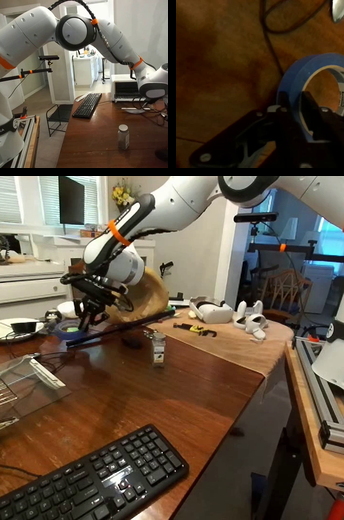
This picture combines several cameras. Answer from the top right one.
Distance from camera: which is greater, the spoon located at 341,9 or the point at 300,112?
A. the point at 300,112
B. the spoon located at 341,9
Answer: B. the spoon located at 341,9
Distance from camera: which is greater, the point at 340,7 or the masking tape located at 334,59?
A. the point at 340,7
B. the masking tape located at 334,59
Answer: A. the point at 340,7
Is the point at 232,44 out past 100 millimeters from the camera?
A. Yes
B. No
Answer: A. Yes
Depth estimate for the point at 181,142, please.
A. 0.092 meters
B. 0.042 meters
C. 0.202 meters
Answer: C. 0.202 meters
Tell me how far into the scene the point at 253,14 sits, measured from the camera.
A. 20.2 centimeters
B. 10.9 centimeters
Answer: A. 20.2 centimeters
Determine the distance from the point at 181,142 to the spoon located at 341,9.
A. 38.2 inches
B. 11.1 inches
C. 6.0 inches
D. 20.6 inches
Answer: B. 11.1 inches
